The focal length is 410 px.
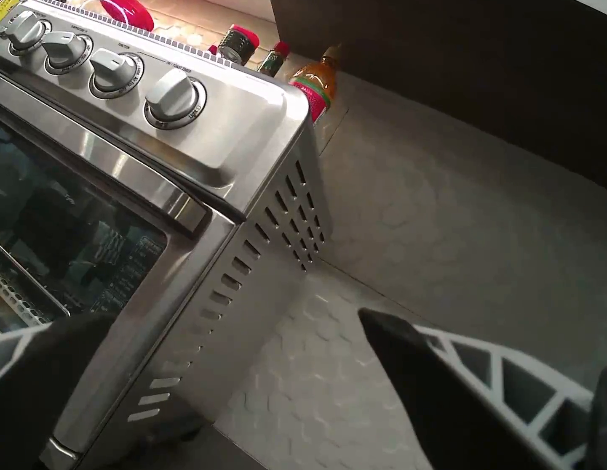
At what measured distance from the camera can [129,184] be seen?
25.2 centimetres

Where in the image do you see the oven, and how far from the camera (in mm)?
(227,129), 285 mm

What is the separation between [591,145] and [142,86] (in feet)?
1.944

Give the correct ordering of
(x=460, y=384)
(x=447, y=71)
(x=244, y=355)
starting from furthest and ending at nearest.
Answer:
(x=447, y=71) → (x=244, y=355) → (x=460, y=384)

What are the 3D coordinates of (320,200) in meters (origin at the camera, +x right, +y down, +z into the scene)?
(0.020, -0.037, 0.444)

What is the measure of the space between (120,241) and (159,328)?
6.8cm

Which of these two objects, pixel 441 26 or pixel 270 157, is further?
pixel 441 26

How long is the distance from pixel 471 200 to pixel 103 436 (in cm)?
58.6

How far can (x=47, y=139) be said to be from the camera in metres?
0.300

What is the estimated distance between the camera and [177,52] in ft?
1.031

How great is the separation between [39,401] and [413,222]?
618 mm

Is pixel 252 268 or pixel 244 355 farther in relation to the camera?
pixel 244 355

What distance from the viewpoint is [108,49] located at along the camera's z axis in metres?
0.321

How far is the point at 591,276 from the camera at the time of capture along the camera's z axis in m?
0.599

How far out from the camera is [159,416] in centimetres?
33.4

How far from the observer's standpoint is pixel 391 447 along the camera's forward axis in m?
0.575

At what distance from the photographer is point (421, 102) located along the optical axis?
693 millimetres

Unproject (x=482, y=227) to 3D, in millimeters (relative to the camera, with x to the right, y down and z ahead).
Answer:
(270, -10, 635)
